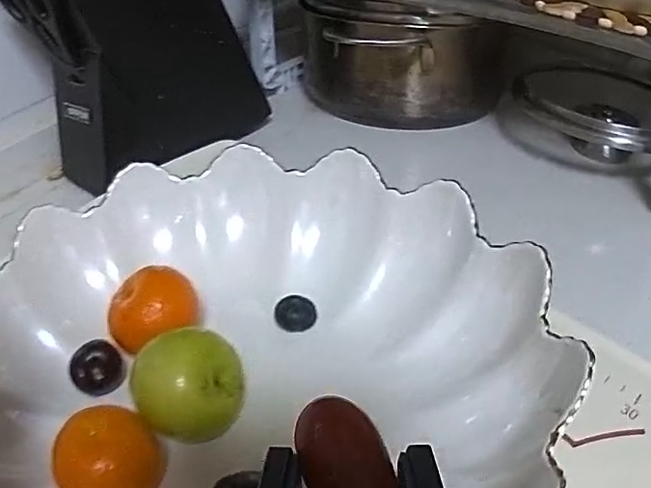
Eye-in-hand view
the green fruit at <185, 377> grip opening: 1.9 inches
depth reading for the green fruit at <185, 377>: 9.1 inches
